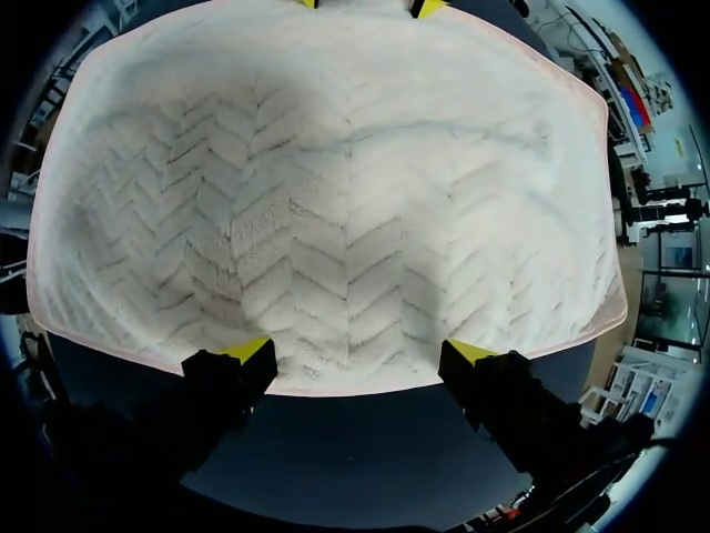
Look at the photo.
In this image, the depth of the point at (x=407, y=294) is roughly 0.11 metres.
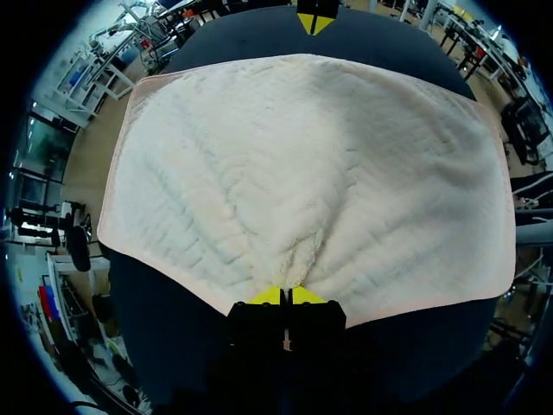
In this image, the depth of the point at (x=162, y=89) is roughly 0.22 metres.
